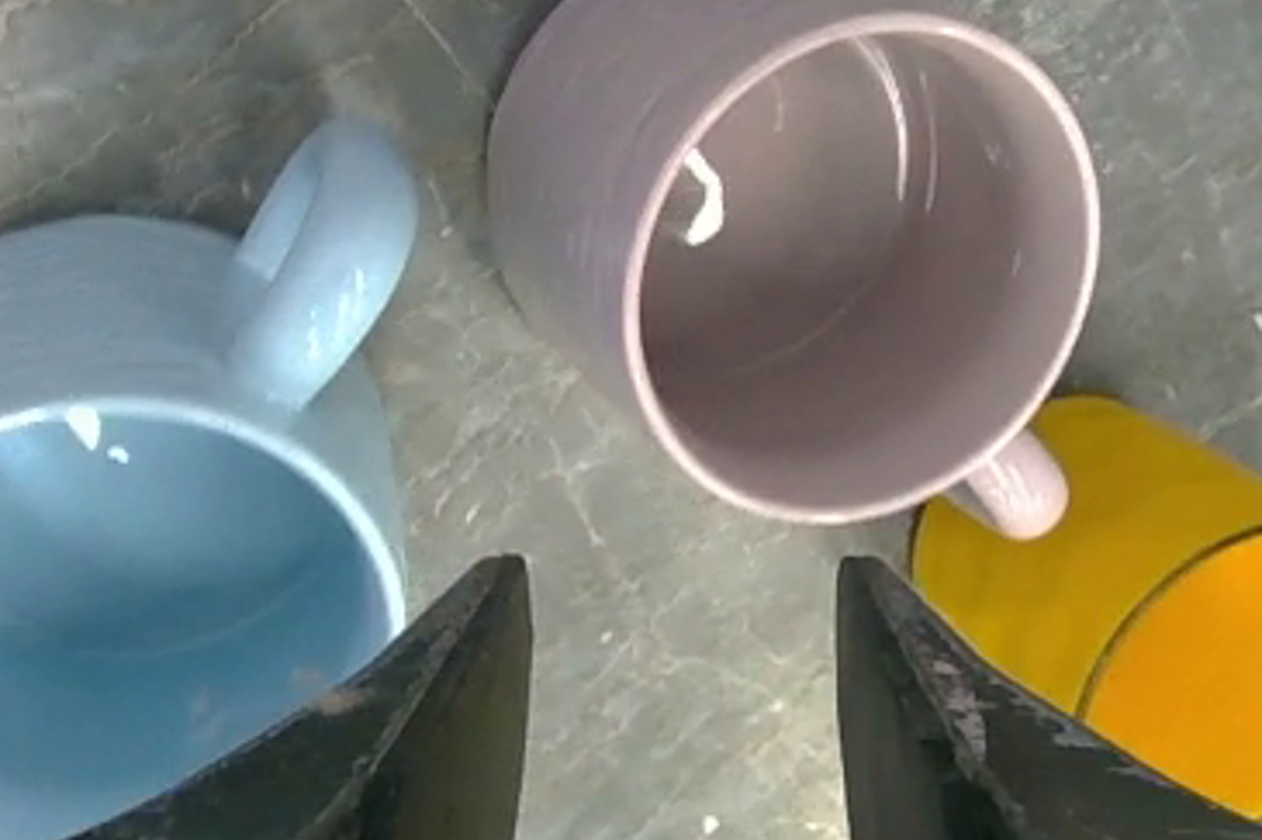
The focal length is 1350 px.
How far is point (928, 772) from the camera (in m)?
0.088
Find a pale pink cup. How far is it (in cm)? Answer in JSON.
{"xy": [796, 202], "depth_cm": 31.4}
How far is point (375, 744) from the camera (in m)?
0.092
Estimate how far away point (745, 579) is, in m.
0.350
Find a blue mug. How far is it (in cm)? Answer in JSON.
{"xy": [105, 537], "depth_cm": 28.6}
